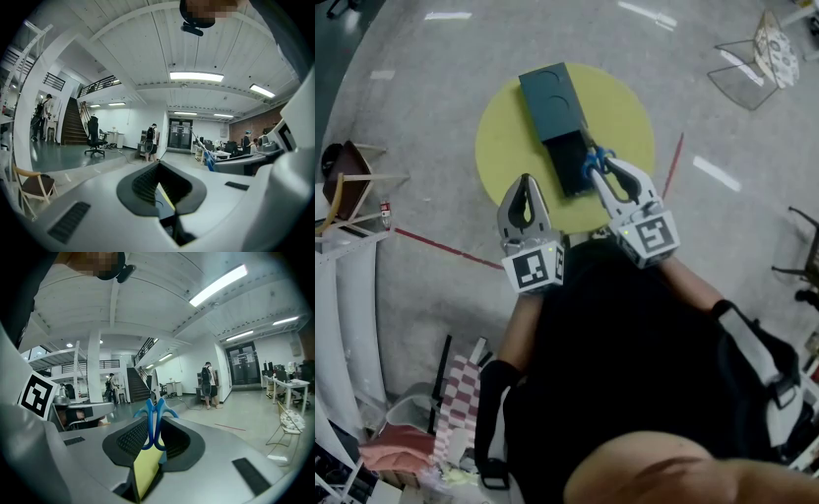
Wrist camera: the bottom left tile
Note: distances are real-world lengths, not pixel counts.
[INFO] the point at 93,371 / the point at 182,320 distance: 8.6 ft.
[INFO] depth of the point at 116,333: 5.3 ft.
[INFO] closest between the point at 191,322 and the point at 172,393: The point at 191,322.
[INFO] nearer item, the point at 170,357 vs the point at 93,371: The point at 93,371.
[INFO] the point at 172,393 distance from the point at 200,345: 8.5 ft.
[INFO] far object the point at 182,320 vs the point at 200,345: The point at 200,345.
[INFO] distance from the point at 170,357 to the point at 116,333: 10.4 ft.
